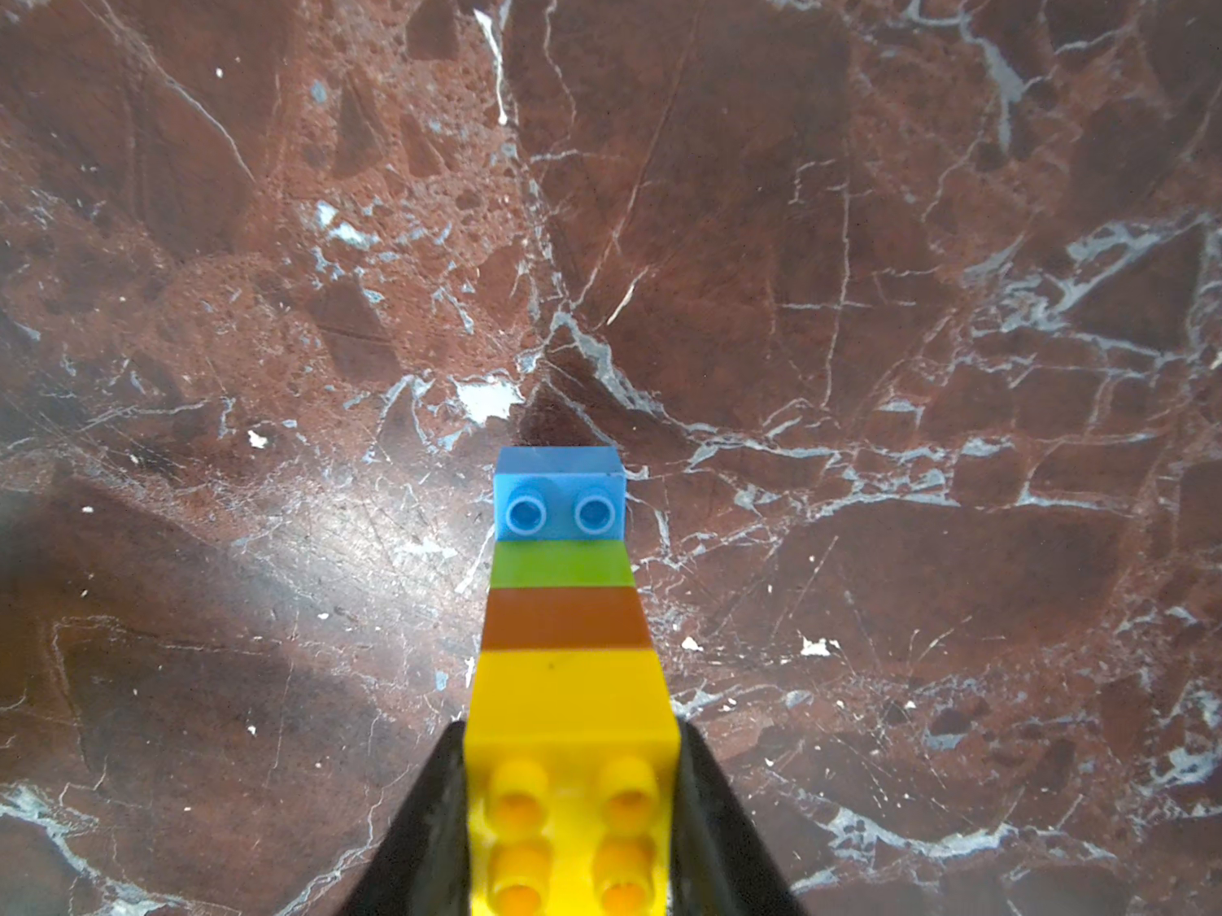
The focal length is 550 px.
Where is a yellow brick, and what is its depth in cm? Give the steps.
Location: (570, 730)
Edge pixels: (467, 782), (674, 782)
Size in the image = 674 − 467 = 207 px
True size ≈ 3.0 cm
Depth = focal length × true size / size in the image = 550 × 3.0 / 207 = 8.0 cm
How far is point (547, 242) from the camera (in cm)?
16.9
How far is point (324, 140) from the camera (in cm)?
15.9
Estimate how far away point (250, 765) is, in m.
0.221
